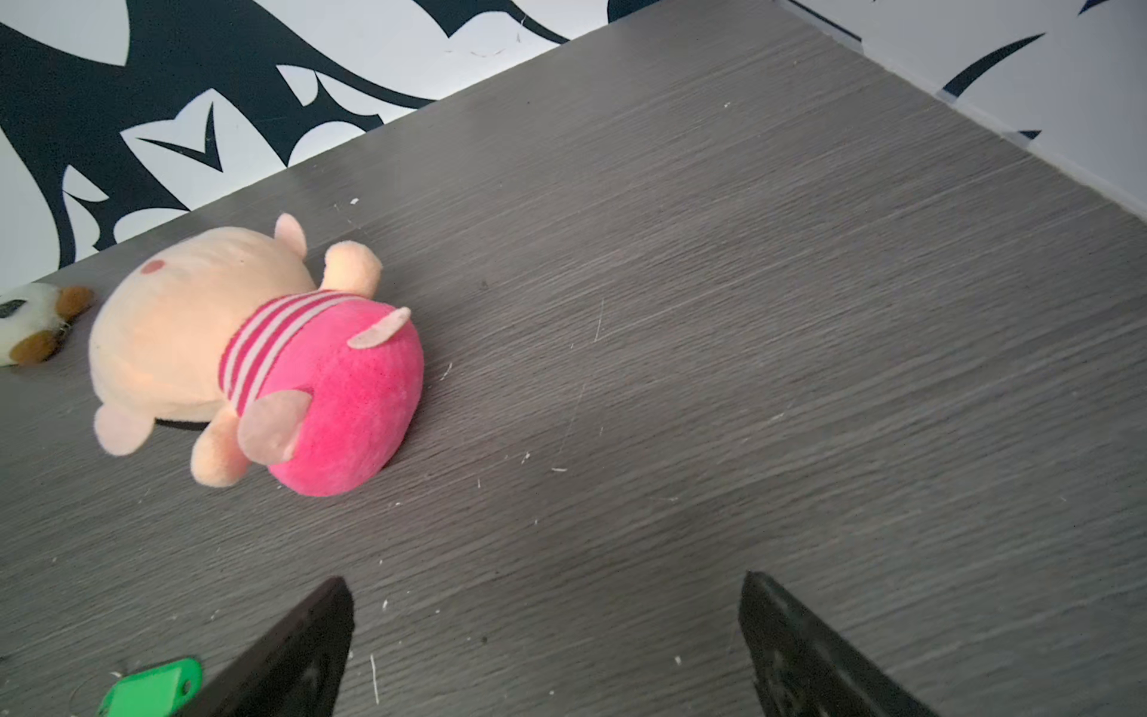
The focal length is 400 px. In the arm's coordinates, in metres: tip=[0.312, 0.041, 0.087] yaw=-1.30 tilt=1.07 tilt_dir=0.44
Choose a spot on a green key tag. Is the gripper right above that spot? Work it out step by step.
Green key tag: pixel (157, 691)
Where the gripper would land: (603, 612)
Error right in the picture ≈ -0.208 m
Error up in the picture ≈ -0.026 m
Picture right, in the arm's axes = (cos(yaw), sin(yaw)) = (cos(-1.30), sin(-1.30)) = (0.267, -0.964)
Picture up, in the arm's axes = (-sin(yaw), cos(yaw)) = (0.964, 0.267)
Move = error right × picture right + error up × picture up = -0.208 × (0.267, -0.964) + (-0.026) × (0.964, 0.267) = (-0.081, 0.194) m
Target = tip + move = (0.312, 0.041) + (-0.081, 0.194) = (0.231, 0.235) m
Length of the move = √((-0.081)² + 0.194²) = 0.210 m
Lined up (within 0.02 m)? 0.210 ≥ 0.02, so no
